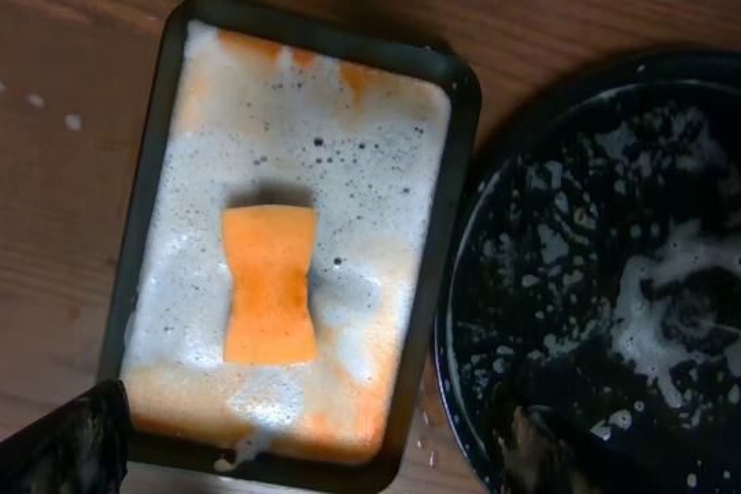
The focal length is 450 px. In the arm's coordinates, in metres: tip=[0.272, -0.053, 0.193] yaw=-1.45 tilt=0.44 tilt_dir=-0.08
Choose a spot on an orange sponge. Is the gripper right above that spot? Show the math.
Orange sponge: at (271, 286)
Spot straight below the gripper: (278, 296)
Offset right in the image ≈ -0.004 m
Offset up in the image ≈ 0.006 m
Image right, in the arm's axes = (cos(yaw), sin(yaw)) = (cos(-1.45), sin(-1.45)) = (0.121, -0.993)
Image up, in the arm's axes = (-sin(yaw), cos(yaw)) = (0.993, 0.121)
Move = offset right · image right + offset up · image up = -0.004 · (0.121, -0.993) + 0.006 · (0.993, 0.121) = (0.005, 0.005) m
Target = tip + move = (0.272, -0.053) + (0.005, 0.005) = (0.277, -0.048) m
Distance to move = √(0.005² + 0.005²) = 0.007 m
Lined up (within 0.02 m)? 0.007 < 0.02, so yes
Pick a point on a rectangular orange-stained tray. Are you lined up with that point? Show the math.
Rectangular orange-stained tray: at (453, 206)
Spot straight below the gripper: (278, 296)
Offset right in the image ≈ 0.114 m
Offset up in the image ≈ 0.057 m
Image right, in the arm's axes = (cos(yaw), sin(yaw)) = (cos(-1.45), sin(-1.45)) = (0.121, -0.993)
Image up, in the arm's axes = (-sin(yaw), cos(yaw)) = (0.993, 0.121)
Move = offset right · image right + offset up · image up = 0.114 · (0.121, -0.993) + 0.057 · (0.993, 0.121) = (0.070, -0.106) m
Target = tip + move = (0.272, -0.053) + (0.070, -0.106) = (0.342, -0.159) m
Distance to move = √(0.070² + (-0.106)²) = 0.127 m
Lined up (within 0.02 m)? 0.127 ≥ 0.02, so no
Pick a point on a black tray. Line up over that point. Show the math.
Black tray: at (592, 275)
Spot straight below the gripper: (278, 296)
Offset right in the image ≈ 0.217 m
Offset up in the image ≈ 0.011 m
Image right, in the arm's axes = (cos(yaw), sin(yaw)) = (cos(-1.45), sin(-1.45)) = (0.121, -0.993)
Image up, in the arm's axes = (-sin(yaw), cos(yaw)) = (0.993, 0.121)
Move = offset right · image right + offset up · image up = 0.217 · (0.121, -0.993) + 0.011 · (0.993, 0.121) = (0.037, -0.214) m
Target = tip + move = (0.272, -0.053) + (0.037, -0.214) = (0.309, -0.267) m
Distance to move = √(0.037² + (-0.214)²) = 0.217 m
Already lined up (within 0.02 m)? 0.217 ≥ 0.02, so no
